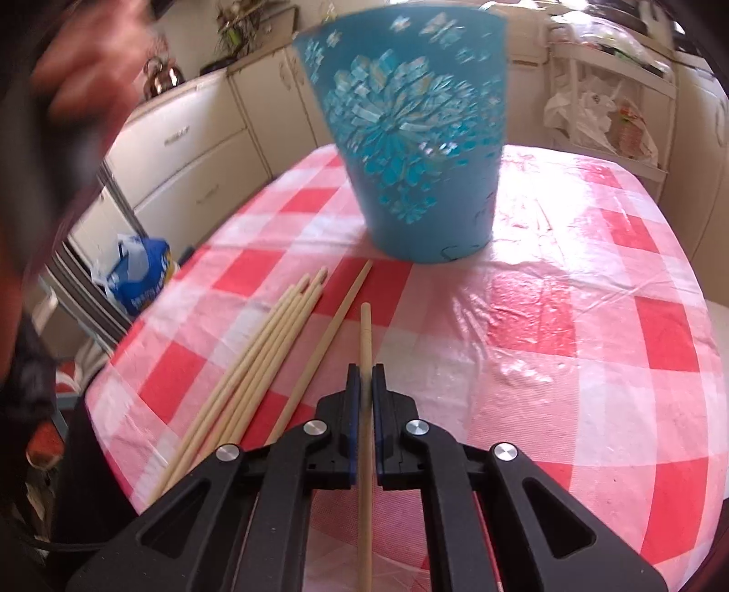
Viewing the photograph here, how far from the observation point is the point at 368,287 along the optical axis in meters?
0.19

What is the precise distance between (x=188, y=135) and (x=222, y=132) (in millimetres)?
192

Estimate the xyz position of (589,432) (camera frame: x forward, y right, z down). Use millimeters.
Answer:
(91, 106, 61)

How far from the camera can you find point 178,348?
0.18m

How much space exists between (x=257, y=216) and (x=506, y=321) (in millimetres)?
280

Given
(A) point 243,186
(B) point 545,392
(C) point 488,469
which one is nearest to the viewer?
(C) point 488,469

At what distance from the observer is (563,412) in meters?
0.10

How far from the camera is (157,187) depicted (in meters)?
0.85

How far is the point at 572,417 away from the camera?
0.325ft

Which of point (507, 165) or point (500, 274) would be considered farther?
point (507, 165)

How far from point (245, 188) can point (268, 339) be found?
139.6cm

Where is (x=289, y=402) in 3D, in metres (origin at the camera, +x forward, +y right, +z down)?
(0.137, -0.040, 0.051)

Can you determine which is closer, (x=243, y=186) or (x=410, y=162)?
(x=410, y=162)

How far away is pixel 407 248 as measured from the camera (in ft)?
0.61

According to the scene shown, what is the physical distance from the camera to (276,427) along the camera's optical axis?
5.07 inches

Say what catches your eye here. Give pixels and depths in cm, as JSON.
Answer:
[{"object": "blue holder", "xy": [410, 136], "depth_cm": 11.8}]

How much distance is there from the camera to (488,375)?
0.420ft

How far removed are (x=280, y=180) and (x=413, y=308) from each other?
301mm
